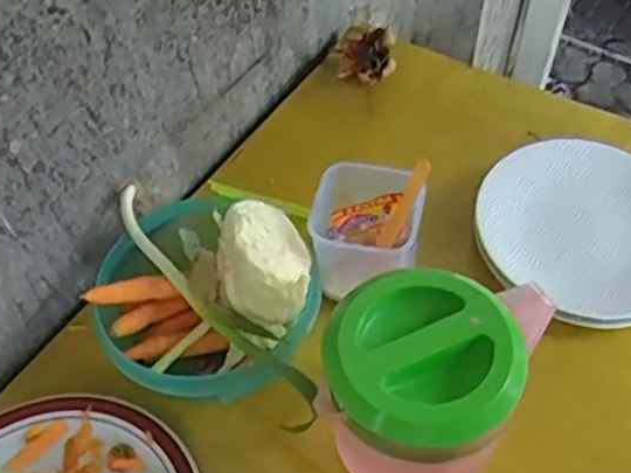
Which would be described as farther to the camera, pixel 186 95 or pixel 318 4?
pixel 318 4

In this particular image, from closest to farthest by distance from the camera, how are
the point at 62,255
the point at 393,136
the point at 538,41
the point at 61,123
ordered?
the point at 61,123 → the point at 62,255 → the point at 393,136 → the point at 538,41

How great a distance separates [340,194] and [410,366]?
0.763 feet

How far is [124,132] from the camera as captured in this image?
0.71 meters

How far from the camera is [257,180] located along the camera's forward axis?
0.85 meters

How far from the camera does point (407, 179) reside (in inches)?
26.99

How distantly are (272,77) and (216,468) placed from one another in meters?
0.47

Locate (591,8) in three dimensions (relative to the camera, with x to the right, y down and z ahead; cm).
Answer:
(88.5, -72.9, 246.1)

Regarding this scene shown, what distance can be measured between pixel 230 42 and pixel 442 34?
57.2cm

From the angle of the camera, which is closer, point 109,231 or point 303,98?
point 109,231

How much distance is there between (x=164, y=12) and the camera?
0.69m

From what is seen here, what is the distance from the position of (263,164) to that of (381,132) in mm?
145

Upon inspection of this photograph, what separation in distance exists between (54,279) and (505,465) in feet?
1.41

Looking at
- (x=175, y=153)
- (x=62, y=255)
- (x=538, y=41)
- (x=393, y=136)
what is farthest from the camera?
(x=538, y=41)

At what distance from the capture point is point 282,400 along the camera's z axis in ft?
2.23

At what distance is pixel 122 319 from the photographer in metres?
0.66

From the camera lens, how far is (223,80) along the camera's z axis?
823 millimetres

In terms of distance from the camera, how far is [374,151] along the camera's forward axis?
2.934 feet

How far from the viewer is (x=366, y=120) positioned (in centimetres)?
90.9

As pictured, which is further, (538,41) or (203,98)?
(538,41)

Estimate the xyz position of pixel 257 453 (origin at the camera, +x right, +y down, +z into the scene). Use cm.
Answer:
(-5.0, 18.7, 65.4)

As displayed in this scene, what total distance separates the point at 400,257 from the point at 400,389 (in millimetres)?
178

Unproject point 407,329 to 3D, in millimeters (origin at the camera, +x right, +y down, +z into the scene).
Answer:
(65, 66, 542)
